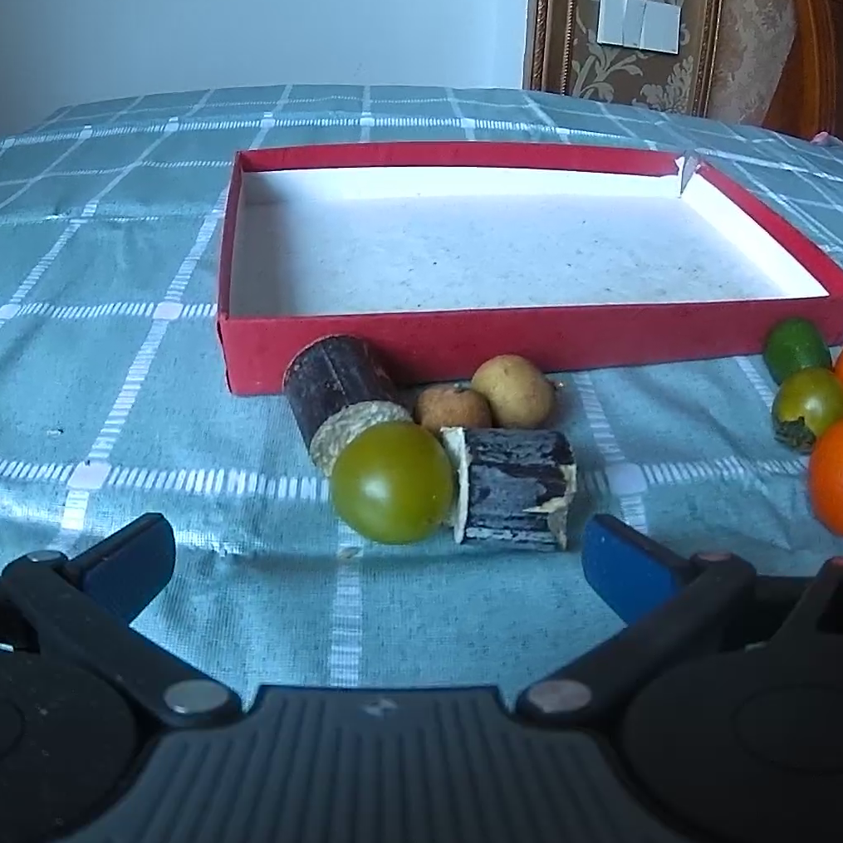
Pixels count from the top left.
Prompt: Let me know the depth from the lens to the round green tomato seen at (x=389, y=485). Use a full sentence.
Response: By my estimate, the round green tomato seen at (x=389, y=485) is 15.7 centimetres from the camera.

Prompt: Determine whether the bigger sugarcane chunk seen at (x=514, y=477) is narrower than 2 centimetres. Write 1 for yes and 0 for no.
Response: 0

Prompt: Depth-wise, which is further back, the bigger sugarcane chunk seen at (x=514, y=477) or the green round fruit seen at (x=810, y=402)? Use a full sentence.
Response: Of the pair the bigger sugarcane chunk seen at (x=514, y=477) and the green round fruit seen at (x=810, y=402), the one farther out is the green round fruit.

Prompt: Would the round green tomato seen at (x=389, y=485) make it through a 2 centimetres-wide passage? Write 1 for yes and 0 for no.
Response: 0

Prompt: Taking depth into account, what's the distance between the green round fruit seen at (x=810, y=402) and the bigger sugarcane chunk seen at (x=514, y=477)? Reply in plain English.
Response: Straight-line distance, the green round fruit seen at (x=810, y=402) to the bigger sugarcane chunk seen at (x=514, y=477): 13.4 centimetres.

